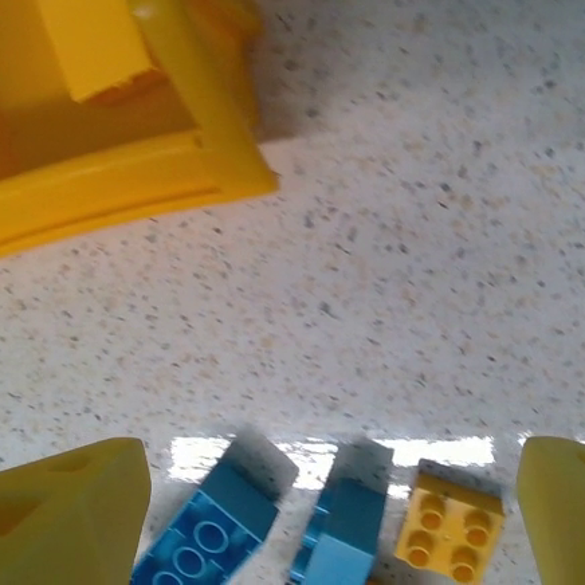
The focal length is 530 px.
Is the gripper located left or right of the lone yellow brick @ (90, 18) in the camera view?
A. right B. left
A
how far and which way, in camera directions (left/right, up/down, forward/back), is the lone yellow brick @ (90, 18) from the small yellow brick @ (444, 521)?
A. left: 11.8 centimetres, up: 17.0 centimetres, back: 1.6 centimetres B. left: 11.8 centimetres, down: 17.0 centimetres, back: 1.6 centimetres C. right: 11.8 centimetres, down: 17.0 centimetres, back: 1.6 centimetres D. right: 11.8 centimetres, up: 17.0 centimetres, back: 1.6 centimetres
A
